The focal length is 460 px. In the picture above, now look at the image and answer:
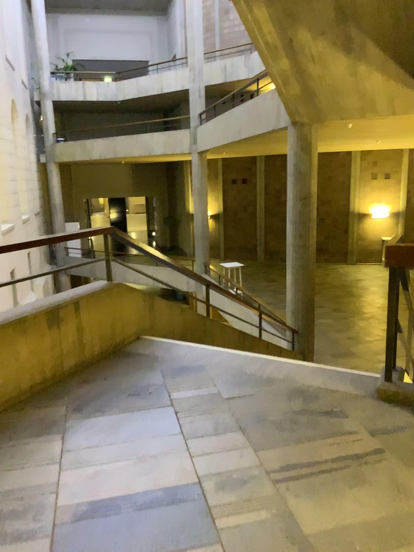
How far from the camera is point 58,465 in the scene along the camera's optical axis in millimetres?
2143

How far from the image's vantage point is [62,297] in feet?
10.3

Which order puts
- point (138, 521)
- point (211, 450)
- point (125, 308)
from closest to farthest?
1. point (138, 521)
2. point (211, 450)
3. point (125, 308)

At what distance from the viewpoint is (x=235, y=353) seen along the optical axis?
347 centimetres

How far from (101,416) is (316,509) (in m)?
1.29

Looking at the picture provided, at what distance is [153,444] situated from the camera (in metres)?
2.30

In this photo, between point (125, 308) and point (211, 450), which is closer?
point (211, 450)

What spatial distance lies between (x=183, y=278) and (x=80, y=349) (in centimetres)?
168

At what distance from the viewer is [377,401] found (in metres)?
2.68

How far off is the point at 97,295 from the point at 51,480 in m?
1.60

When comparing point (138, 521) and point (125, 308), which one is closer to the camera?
point (138, 521)

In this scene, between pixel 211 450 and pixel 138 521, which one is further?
pixel 211 450

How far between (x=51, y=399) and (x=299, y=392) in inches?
59.6

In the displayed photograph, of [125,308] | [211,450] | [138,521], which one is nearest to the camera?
[138,521]

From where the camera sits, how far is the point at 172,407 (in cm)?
268

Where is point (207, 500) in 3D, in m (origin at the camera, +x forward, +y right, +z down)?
(1.89, 0.00, 0.95)

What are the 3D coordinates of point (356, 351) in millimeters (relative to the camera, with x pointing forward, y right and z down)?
(3332, 1087, 592)

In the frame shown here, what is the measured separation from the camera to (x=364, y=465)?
208 centimetres

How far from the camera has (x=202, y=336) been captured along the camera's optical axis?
402 cm

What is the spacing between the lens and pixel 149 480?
2021 mm

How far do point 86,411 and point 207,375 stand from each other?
2.77 feet

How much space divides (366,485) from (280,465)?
37 centimetres

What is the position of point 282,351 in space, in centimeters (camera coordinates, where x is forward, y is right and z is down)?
(357, 59, 64)
